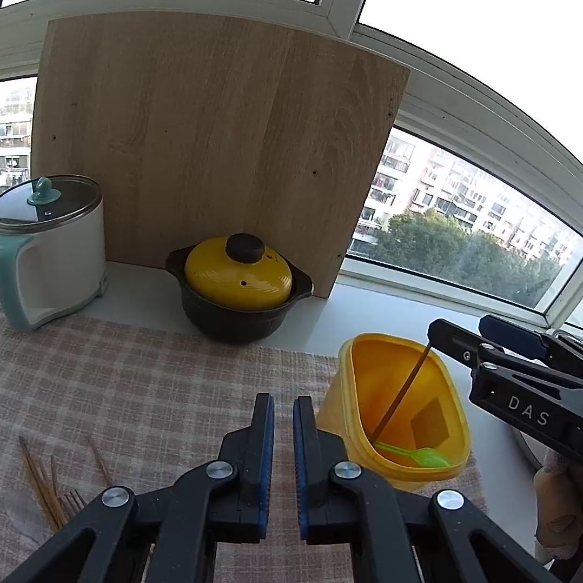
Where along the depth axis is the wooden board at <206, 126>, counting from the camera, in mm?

398 mm

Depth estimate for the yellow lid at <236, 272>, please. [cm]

40.2 cm

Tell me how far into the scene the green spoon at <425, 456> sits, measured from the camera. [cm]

25.2 cm

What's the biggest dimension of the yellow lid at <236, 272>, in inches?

5.5 in

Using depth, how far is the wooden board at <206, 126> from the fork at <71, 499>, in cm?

47.7 cm

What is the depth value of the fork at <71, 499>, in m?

0.239 m

